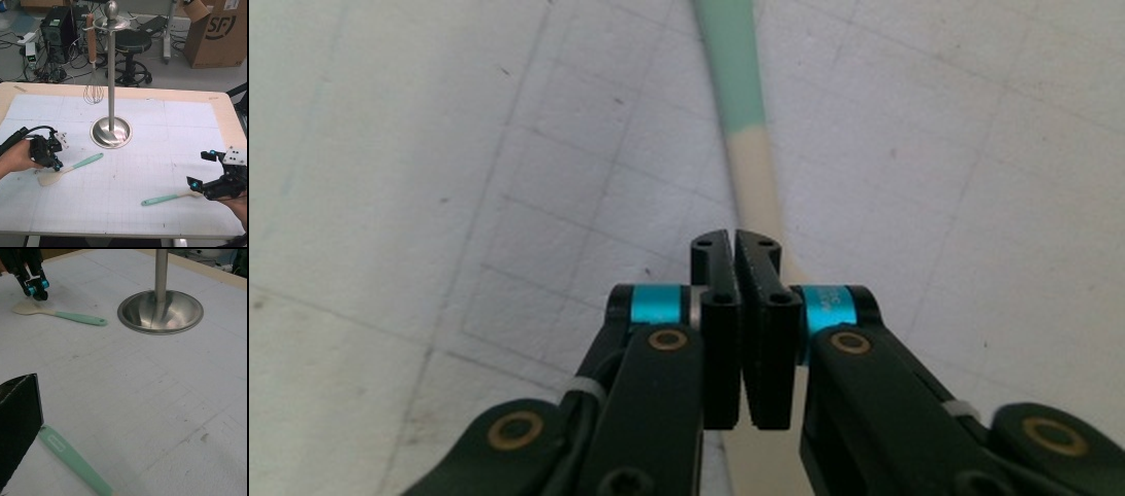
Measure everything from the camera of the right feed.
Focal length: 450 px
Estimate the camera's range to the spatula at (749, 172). About 0.124 m.
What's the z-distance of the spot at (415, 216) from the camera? That's 0.122 m.
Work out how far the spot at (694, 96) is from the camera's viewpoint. 0.123 m or so.
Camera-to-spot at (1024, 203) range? Somewhere near 0.127 m.
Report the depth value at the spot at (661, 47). Depth: 0.122 m.
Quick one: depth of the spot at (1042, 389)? Somewhere near 0.130 m.
